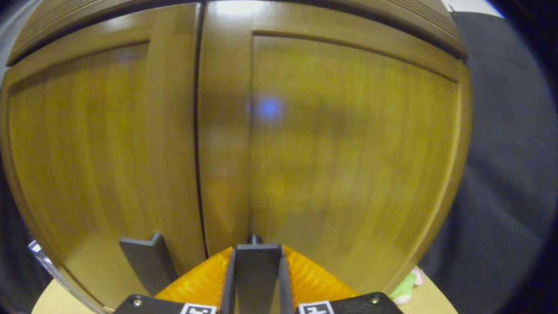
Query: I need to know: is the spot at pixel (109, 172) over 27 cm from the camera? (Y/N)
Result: N
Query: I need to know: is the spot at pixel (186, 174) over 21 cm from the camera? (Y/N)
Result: N
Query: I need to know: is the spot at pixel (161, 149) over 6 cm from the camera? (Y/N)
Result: Y
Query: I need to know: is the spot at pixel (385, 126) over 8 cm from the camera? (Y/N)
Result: Y
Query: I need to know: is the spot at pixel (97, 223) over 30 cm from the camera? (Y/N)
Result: N
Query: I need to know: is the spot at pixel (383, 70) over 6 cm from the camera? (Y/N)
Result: Y
